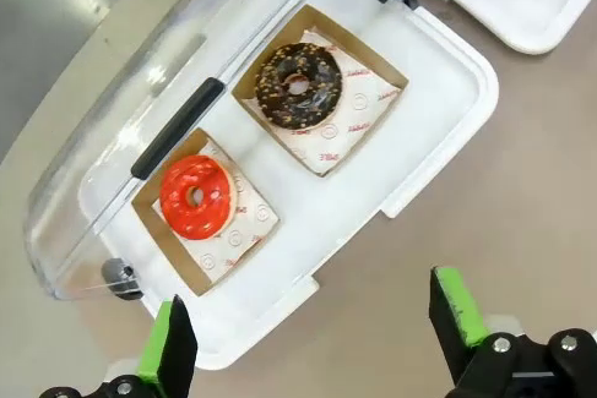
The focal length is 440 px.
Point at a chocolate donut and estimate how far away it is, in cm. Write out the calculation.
Pixel: (298, 80)
Edges: (299, 43), (299, 129)
Apparent span = 129 - 43 = 86 px
True span ≈ 9.0 cm
Depth = focal length * true span / apparent span = 440 * 9.0 / 86 = 46.0 cm
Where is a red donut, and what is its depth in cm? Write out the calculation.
Pixel: (197, 199)
Edges: (168, 169), (224, 225)
Apparent span = sqrt((224 - 168)^2 + (225 - 169)^2) = 79 px
True span ≈ 9.0 cm
Depth = focal length * true span / apparent span = 440 * 9.0 / 79 = 50.1 cm
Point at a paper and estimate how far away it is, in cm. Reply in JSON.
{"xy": [216, 254], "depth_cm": 49.4}
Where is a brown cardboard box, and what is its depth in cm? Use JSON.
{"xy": [334, 33], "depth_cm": 46.1}
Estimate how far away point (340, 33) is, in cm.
45.2
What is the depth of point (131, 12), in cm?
167.6
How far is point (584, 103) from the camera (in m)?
0.375
